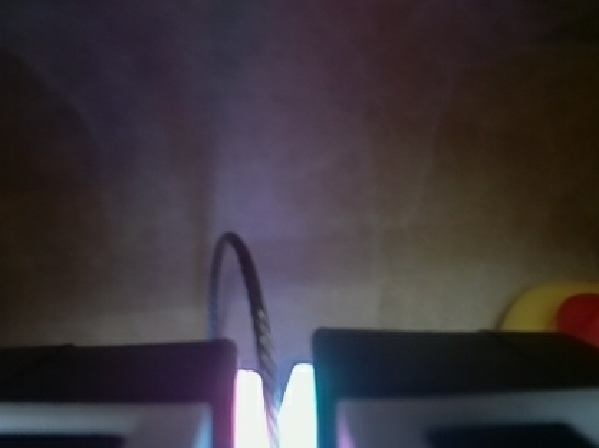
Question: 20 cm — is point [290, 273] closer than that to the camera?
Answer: Yes.

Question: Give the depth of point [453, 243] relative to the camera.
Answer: 9.1 cm.

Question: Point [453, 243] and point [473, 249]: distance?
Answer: 0.4 cm.

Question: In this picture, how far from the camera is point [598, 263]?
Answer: 9.4 cm.

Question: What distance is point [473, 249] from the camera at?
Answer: 9.1 cm.

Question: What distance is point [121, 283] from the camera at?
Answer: 8.1 cm.

